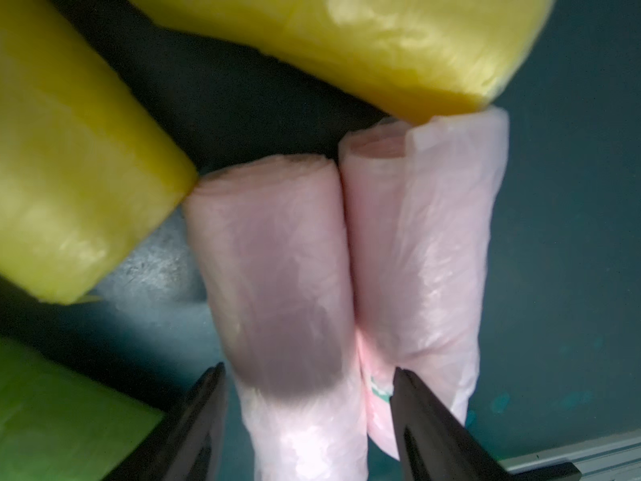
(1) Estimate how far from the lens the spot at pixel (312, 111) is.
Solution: It's about 4.0 in away.
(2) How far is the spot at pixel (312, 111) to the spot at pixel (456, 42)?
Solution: Around 2.1 in.
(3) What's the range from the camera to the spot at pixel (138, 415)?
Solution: Roughly 4.4 in from the viewpoint.
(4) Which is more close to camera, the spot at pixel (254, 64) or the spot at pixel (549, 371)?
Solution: The spot at pixel (254, 64) is nearer the lens.
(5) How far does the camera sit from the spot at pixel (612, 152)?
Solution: 5.9 in, roughly.
